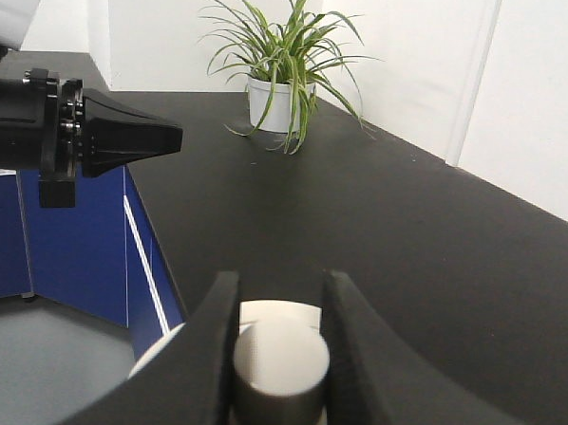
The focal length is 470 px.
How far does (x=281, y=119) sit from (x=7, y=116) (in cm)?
93.8

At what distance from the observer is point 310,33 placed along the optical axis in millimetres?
1208

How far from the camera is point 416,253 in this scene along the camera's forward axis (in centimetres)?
73.7

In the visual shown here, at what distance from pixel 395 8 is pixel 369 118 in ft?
1.039

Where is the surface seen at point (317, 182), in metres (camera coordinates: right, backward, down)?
(0.068, -0.953, -0.061)

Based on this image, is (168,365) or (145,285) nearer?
(168,365)

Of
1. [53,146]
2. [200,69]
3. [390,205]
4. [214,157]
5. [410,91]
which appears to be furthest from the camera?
[200,69]

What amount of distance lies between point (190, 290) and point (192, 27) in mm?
1089

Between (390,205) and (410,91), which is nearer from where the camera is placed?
(390,205)

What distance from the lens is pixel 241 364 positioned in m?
0.094

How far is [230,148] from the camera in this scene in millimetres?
1076

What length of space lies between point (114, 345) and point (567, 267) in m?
1.266

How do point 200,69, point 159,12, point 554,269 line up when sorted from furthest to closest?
point 200,69 → point 159,12 → point 554,269

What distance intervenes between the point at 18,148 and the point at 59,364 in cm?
129.2

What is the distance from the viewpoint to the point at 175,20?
1.402m

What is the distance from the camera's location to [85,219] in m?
1.316

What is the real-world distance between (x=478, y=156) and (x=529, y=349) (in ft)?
2.034

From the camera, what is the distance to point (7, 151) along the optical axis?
0.307 meters

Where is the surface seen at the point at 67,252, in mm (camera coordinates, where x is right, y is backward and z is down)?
(-644, -1406, 120)

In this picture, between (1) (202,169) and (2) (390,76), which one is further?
(2) (390,76)

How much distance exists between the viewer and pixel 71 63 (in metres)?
1.689

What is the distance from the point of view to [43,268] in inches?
58.76

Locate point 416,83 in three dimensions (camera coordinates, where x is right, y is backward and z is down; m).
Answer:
(0.350, -1.237, -0.344)
